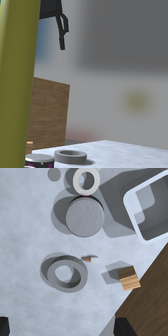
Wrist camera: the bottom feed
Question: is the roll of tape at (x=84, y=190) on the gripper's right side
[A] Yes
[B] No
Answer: [A]

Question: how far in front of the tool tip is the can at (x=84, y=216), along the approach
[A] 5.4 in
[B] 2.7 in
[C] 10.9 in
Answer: [C]

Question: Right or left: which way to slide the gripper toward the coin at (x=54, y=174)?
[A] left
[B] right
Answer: [A]

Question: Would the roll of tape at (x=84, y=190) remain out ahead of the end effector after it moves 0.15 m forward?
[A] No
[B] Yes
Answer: [B]

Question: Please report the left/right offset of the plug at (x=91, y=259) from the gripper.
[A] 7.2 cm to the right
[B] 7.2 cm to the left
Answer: [A]

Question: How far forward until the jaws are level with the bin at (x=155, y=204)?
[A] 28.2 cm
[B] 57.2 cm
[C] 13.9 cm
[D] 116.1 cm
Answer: [A]

